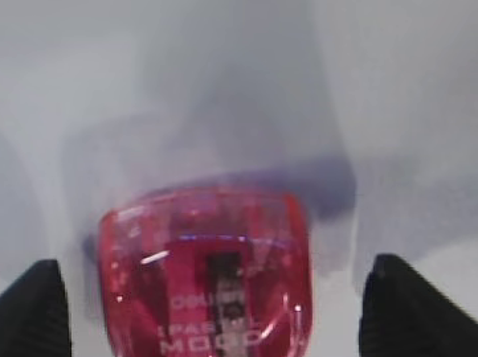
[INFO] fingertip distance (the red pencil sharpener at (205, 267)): 0.4 in
